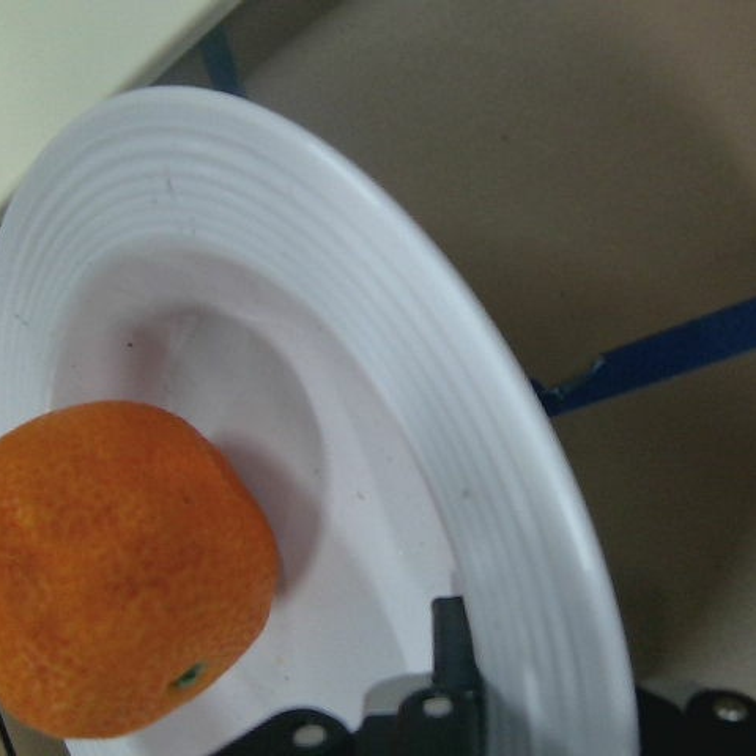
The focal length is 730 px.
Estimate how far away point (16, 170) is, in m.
0.25
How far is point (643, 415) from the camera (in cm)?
16.1
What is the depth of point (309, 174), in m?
0.12
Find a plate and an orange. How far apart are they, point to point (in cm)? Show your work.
Plate: pixel (196, 260), depth ≈ 15.8 cm
Orange: pixel (112, 558), depth ≈ 15.7 cm
Gap in the image plane ≈ 6.6 cm
Depth gap = 15.8 - 15.7 = 0.1 cm
Distance = sqrt(gap in the image plane^2 + depth gap^2) = sqrt(6.6^2 + 0.1^2) = 6.6 cm
